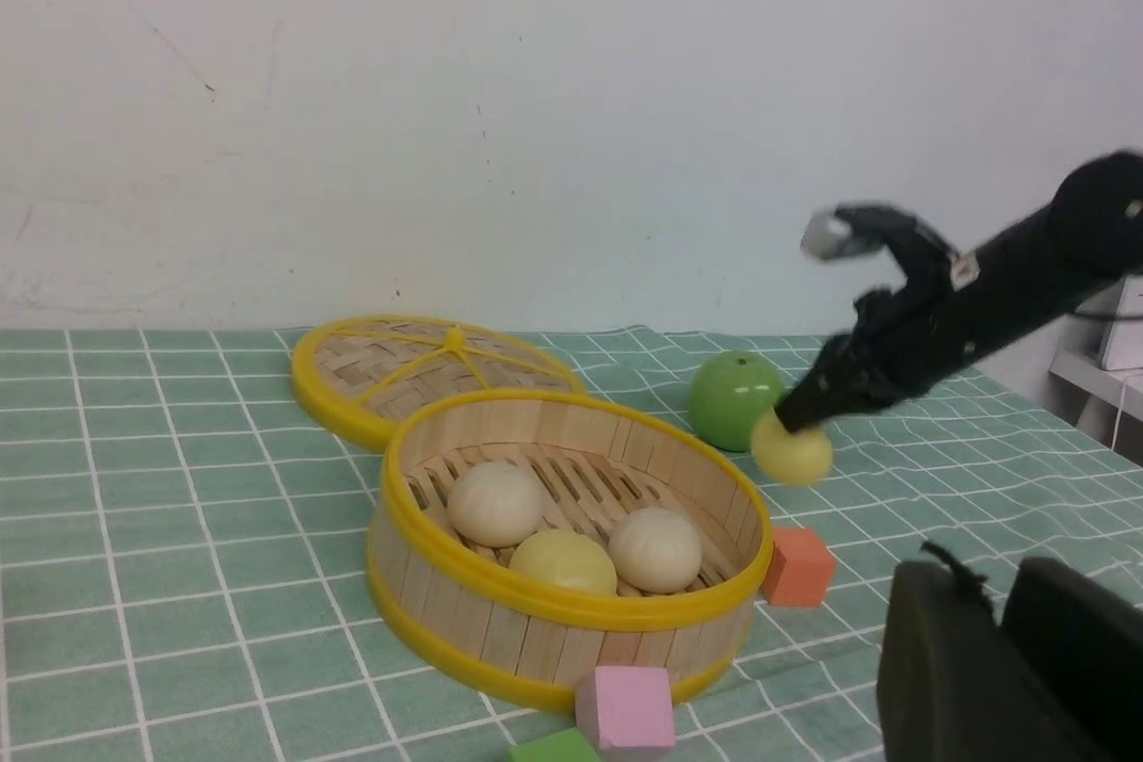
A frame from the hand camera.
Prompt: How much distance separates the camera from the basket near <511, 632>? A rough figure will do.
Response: 45 cm

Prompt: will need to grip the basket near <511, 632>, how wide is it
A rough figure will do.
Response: 20 cm

